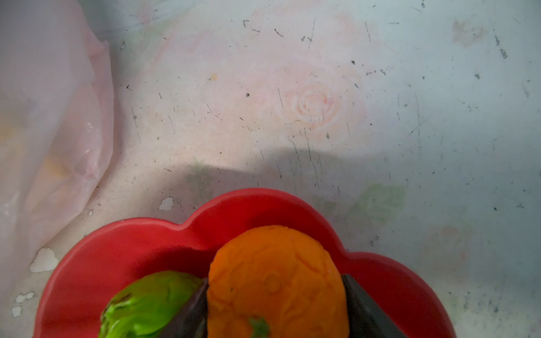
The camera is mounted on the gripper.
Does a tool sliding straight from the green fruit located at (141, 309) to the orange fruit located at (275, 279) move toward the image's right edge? yes
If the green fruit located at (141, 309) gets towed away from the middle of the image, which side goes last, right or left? right
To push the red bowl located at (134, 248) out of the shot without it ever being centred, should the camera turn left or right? right
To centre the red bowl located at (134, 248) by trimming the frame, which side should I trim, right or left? right
